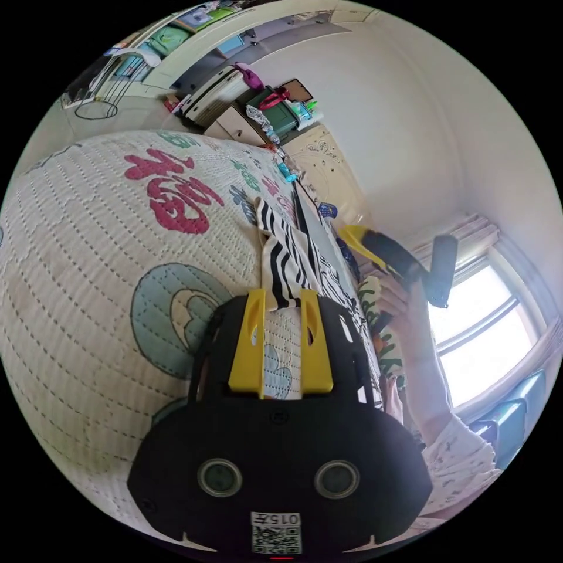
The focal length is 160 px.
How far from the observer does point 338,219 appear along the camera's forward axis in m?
2.587

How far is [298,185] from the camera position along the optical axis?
63.85 inches

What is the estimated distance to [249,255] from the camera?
26.2cm

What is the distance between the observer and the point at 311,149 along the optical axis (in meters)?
1.893

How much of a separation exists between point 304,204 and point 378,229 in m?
2.242

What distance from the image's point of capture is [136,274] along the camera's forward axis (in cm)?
9.8

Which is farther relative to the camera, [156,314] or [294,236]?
[294,236]

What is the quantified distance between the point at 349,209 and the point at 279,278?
110.37 inches

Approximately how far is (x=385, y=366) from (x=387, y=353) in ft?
0.407

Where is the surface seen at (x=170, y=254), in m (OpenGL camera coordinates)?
(-0.109, 0.031, -0.135)

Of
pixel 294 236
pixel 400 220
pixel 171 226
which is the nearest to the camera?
pixel 171 226

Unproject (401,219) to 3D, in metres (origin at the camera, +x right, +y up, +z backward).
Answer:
(2.262, 1.299, -2.518)

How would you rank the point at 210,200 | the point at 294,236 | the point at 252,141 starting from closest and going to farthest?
the point at 210,200, the point at 294,236, the point at 252,141

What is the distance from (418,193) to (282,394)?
11.976 feet

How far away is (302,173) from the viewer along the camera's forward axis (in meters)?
1.851

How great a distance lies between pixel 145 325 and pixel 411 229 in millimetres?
3867

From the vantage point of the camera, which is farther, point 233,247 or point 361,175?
point 361,175

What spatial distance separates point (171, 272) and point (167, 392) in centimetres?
10.0

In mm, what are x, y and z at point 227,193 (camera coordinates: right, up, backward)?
(-112, 188, -287)

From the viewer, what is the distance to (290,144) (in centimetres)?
183.7

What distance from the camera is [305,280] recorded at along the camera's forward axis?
1.242 feet

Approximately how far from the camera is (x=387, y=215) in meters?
2.522
